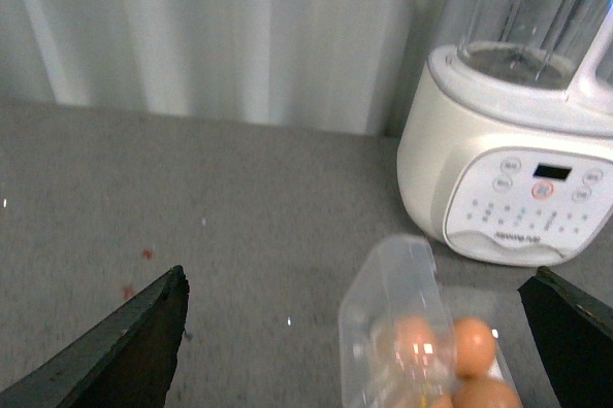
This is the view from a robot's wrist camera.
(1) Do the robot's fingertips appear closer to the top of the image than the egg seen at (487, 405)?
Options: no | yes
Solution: yes
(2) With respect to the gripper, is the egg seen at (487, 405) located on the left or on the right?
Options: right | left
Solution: right
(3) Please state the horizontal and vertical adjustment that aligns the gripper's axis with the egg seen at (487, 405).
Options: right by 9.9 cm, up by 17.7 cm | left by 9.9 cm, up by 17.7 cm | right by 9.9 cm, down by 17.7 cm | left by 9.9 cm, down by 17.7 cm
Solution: right by 9.9 cm, down by 17.7 cm
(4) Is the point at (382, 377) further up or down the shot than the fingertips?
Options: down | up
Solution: down
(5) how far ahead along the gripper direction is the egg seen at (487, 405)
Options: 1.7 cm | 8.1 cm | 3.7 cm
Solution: 8.1 cm
